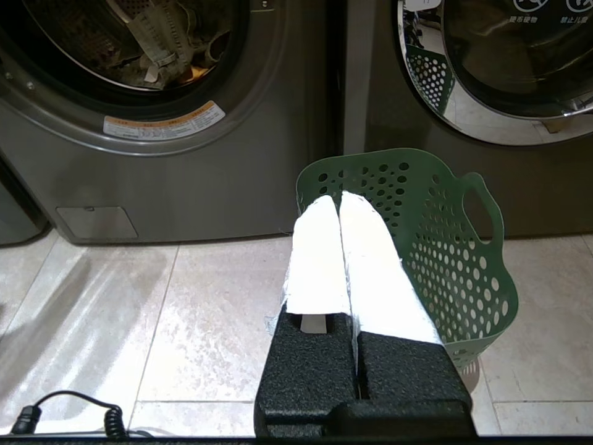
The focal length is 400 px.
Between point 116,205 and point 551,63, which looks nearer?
point 551,63

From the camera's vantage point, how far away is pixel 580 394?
734 mm

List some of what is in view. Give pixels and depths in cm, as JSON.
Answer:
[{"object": "basket", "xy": [451, 247], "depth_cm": 71.3}, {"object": "laundry", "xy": [173, 43], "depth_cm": 78.8}]

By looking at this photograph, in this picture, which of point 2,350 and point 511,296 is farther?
point 2,350

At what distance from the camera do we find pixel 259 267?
3.195 ft

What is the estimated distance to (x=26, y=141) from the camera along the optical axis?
79.5 cm

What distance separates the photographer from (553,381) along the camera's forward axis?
0.753 metres

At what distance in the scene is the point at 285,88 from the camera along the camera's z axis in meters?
0.735

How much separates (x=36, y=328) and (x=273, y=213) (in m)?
0.589

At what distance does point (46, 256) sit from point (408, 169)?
92.6 centimetres

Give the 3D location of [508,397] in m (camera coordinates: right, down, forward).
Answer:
(0.399, 0.330, 0.738)

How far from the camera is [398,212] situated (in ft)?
2.800

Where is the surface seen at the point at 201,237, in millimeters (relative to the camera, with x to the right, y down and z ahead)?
(-238, 35, 1009)

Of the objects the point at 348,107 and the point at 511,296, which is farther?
the point at 348,107

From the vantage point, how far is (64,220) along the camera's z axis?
3.182 ft

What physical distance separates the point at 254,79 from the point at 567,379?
2.711 ft

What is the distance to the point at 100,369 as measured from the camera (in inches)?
32.25

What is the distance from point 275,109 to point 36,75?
44.5 cm
